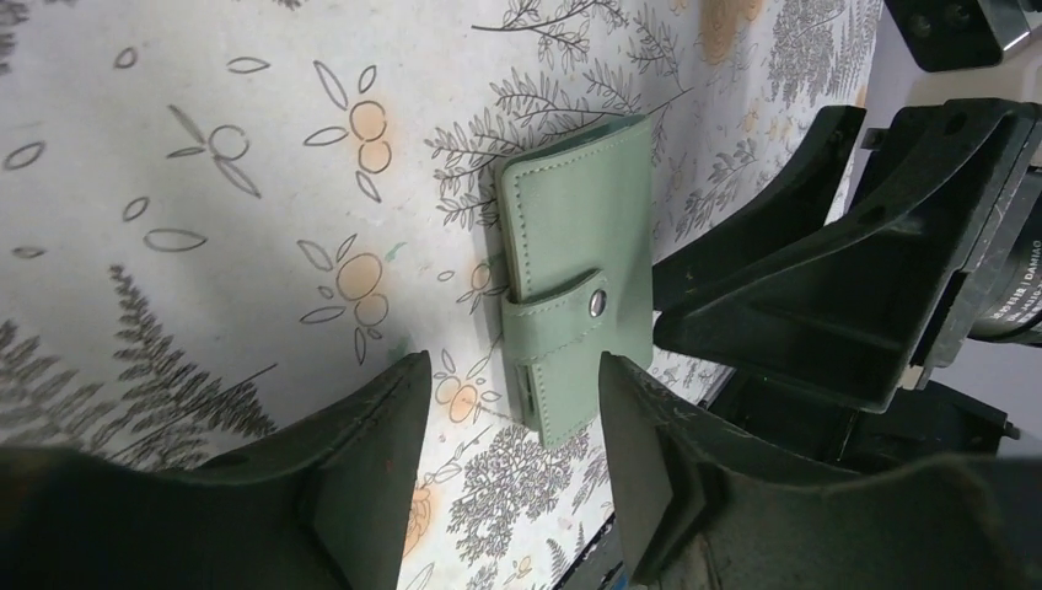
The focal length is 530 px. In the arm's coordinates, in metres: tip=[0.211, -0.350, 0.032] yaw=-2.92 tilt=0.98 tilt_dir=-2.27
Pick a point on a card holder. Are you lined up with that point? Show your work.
Card holder: at (576, 183)
Where the gripper would land, going straight down: (459, 345)
Error right in the image ≈ 0.035 m
Error up in the image ≈ 0.047 m
Image right, in the arm's axes = (cos(yaw), sin(yaw)) = (cos(-2.92), sin(-2.92)) = (-0.976, -0.220)
Image up, in the arm's axes = (-sin(yaw), cos(yaw)) = (0.220, -0.976)
Move = error right × image right + error up × image up = 0.035 × (-0.976, -0.220) + 0.047 × (0.220, -0.976) = (-0.024, -0.054) m
New position = tip + move = (0.211, -0.350) + (-0.024, -0.054) = (0.187, -0.404) m
Length of the move = √((-0.024)² + (-0.054)²) = 0.059 m
Lined up (within 0.02 m)? 0.059 ≥ 0.02, so no
